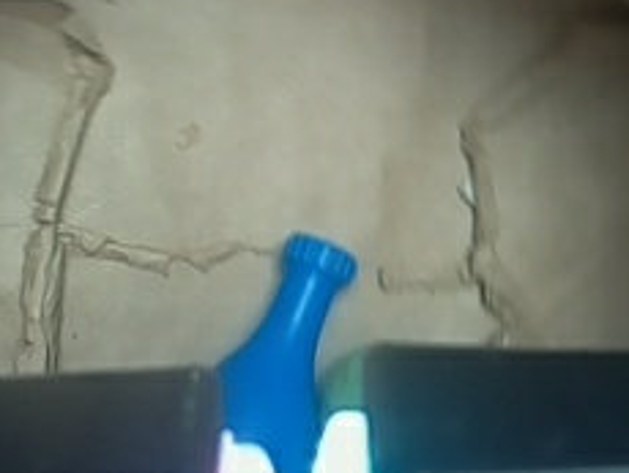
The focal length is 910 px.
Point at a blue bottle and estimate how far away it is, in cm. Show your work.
Pixel: (269, 373)
Opposite edges: (227, 361), (312, 381)
Size in the image = sqrt((312 - 227)^2 + (381 - 361)^2) = 87 px
Real size ≈ 2.0 cm
Distance = focal length * real size / size in the image = 910 * 2.0 / 87 = 20.9 cm
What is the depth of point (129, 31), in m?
0.215
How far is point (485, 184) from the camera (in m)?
0.220
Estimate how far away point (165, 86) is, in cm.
21.6
